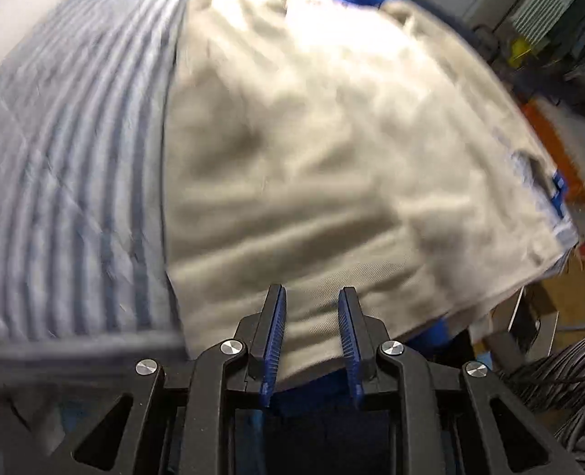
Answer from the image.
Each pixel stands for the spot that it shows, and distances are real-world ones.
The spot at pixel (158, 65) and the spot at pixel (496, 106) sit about 0.556m from each other.
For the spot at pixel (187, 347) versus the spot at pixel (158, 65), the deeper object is the spot at pixel (158, 65).
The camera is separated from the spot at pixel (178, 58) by 0.195m.
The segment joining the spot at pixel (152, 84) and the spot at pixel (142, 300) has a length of 0.185m.
